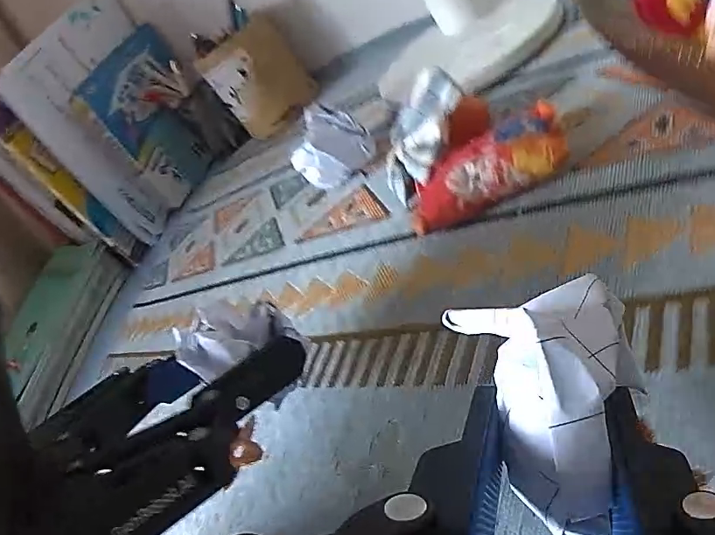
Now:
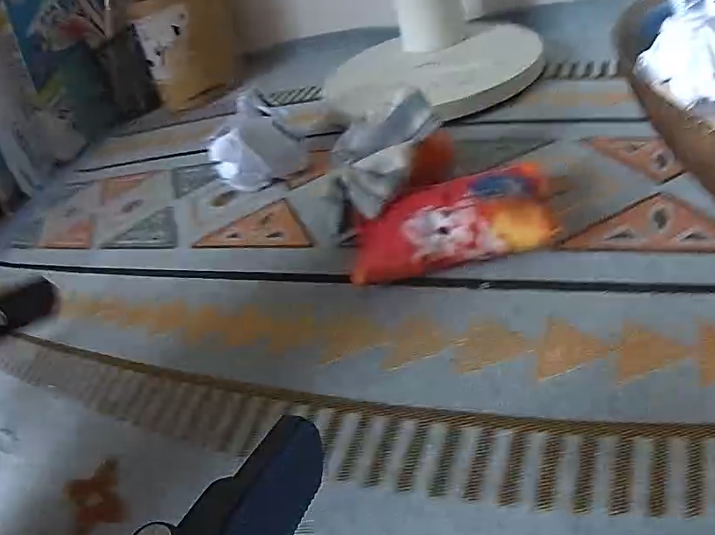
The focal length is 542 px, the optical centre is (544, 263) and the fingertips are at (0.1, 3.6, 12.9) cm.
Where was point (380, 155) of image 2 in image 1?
[422, 131]
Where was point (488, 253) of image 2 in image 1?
[516, 187]
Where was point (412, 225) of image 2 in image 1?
[453, 179]
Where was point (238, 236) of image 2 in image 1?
[331, 224]
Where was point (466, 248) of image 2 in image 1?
[497, 187]
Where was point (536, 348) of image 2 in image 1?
[560, 254]
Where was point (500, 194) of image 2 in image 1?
[515, 136]
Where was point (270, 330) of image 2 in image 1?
[365, 289]
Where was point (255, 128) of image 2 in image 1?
[326, 135]
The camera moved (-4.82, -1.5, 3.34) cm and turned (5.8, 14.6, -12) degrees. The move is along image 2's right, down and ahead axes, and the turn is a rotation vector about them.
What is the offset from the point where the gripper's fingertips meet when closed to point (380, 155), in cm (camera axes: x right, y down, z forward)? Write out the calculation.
Match in image 1: (422, 131)
Lens distortion: small
With the camera's turn undone = (422, 131) rotated by (-5.8, -14.6, 12) degrees = (298, 140)
Shift in x = 298 - 380 = -82 px
Pixels from centre = 298 - 544 = -246 px
Depth = (focal length * move right - pixels from centre * move ahead) / shift = (542 * (-4.82) - (-246) * 3.34) / (-82) = (-2612.44 - (-821.64)) / (-82) = -1790.8 / (-82) = 21.8 cm
Right of the camera ~ -6.9 cm
Down from the camera ~ -4.5 cm
From the fingertips = (right, down, depth) - fingertips = (-6.9, -4.5, 21.8) - (0.1, 3.6, 12.9) = (-7.0, -8.1, 8.9) cm
Between the fingers? no
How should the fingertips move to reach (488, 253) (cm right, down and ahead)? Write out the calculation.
Match in image 1: (516, 187)
Lens distortion: small
With the camera's turn undone = (516, 187) rotated by (-5.8, -14.6, 12) degrees = (386, 221)
Shift in x = 386 - 488 = -102 px
Pixels from centre = 386 - 544 = -158 px
Depth = (focal length * move right - pixels from centre * move ahead) / shift = (542 * (-4.82) - (-158) * 3.34) / (-102) = (-2612.44 - (-527.72)) / (-102) = -2084.72 / (-102) = 20.4 cm
Right of the camera = (x - centre x) * depth / focal length = (488 - 544) * 20.4 / 542 = -2.1 cm
Down from the camera = (y - centre y) * depth / focal length = (253 - 263) * 20.4 / 542 = -0.4 cm
From the fingertips = (right, down, depth) - fingertips = (-2.1, -0.4, 20.4) - (0.1, 3.6, 12.9) = (-2.2, -4.0, 7.5) cm
Between the fingers? no
